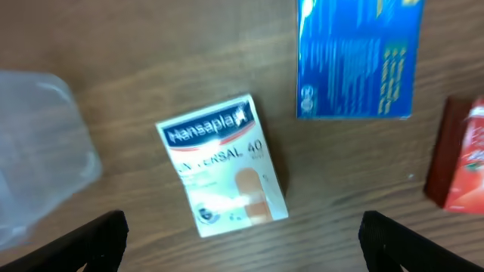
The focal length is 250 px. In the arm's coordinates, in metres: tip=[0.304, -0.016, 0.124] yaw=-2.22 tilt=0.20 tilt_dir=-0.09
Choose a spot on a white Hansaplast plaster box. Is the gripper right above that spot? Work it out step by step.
White Hansaplast plaster box: pixel (223, 162)
Spot straight below the gripper: (254, 147)
Gap right in the picture ≈ -0.025 m
Gap up in the picture ≈ -0.012 m
Picture right, in the arm's axes = (cos(yaw), sin(yaw)) = (cos(-2.22), sin(-2.22)) = (-0.605, -0.797)
Picture up, in the arm's axes = (-sin(yaw), cos(yaw)) = (0.797, -0.605)
Move = gap right × picture right + gap up × picture up = -0.025 × (-0.605, -0.797) + (-0.012) × (0.797, -0.605) = (0.006, 0.027) m
New position = tip + move = (0.304, -0.016) + (0.006, 0.027) = (0.310, 0.011) m
Distance to move = √(0.006² + 0.027²) = 0.028 m
Lined up (within 0.02 m)? 0.028 ≥ 0.02, so no
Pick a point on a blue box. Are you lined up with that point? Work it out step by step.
Blue box: pixel (355, 56)
Spot straight below the gripper: (254, 147)
Gap right in the picture ≈ 0.070 m
Gap up in the picture ≈ 0.068 m
Picture right, in the arm's axes = (cos(yaw), sin(yaw)) = (cos(-2.22), sin(-2.22)) = (-0.605, -0.797)
Picture up, in the arm's axes = (-sin(yaw), cos(yaw)) = (0.797, -0.605)
Move = gap right × picture right + gap up × picture up = 0.070 × (-0.605, -0.797) + 0.068 × (0.797, -0.605) = (0.012, -0.097) m
New position = tip + move = (0.304, -0.016) + (0.012, -0.097) = (0.316, -0.113) m
Distance to move = √(0.012² + (-0.097)²) = 0.098 m
Lined up (within 0.02 m)? 0.098 ≥ 0.02, so no
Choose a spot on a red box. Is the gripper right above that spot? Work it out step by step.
Red box: pixel (461, 159)
Spot straight below the gripper: (254, 147)
Gap right in the picture ≈ 0.151 m
Gap up in the picture ≈ -0.004 m
Picture right, in the arm's axes = (cos(yaw), sin(yaw)) = (cos(-2.22), sin(-2.22)) = (-0.605, -0.797)
Picture up, in the arm's axes = (-sin(yaw), cos(yaw)) = (0.797, -0.605)
Move = gap right × picture right + gap up × picture up = 0.151 × (-0.605, -0.797) + (-0.004) × (0.797, -0.605) = (-0.095, -0.118) m
New position = tip + move = (0.304, -0.016) + (-0.095, -0.118) = (0.209, -0.134) m
Distance to move = √((-0.095)² + (-0.118)²) = 0.151 m
Lined up (within 0.02 m)? 0.151 ≥ 0.02, so no
